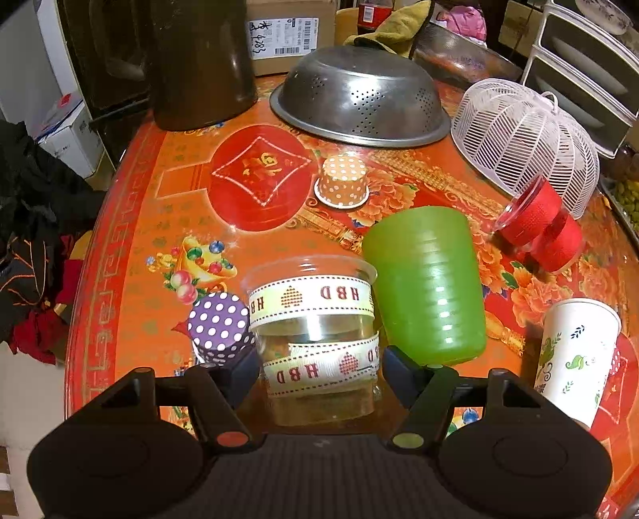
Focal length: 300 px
What is the depth value of the point at (536,342)?
[A] 19.1 centimetres
[B] 10.7 centimetres
A
Check which of the point at (374,139) and the point at (105,469) is farther from the camera.
[A] the point at (105,469)
[B] the point at (374,139)
B
How far off is the point at (454,196) from the point at (225,155)?
[A] 24.0 centimetres
[B] 13.5 centimetres
A
whether the point at (454,196) is farther from the viewer than the point at (337,178)
[A] No
[B] Yes
B
Estimate the camera's range to the point at (322,84).
[A] 206.5 centimetres
[B] 28.6 centimetres
[C] 106.9 centimetres
[D] 55.3 centimetres
B
Report the depth value at the point at (225,155).
[A] 28.4 centimetres
[B] 293.9 centimetres
[C] 134.8 centimetres
[D] 61.8 centimetres
A
Could you tell me how far apart the point at (337,178) and the point at (322,84) really are?
[A] 23.3 centimetres
[B] 15.8 centimetres
B
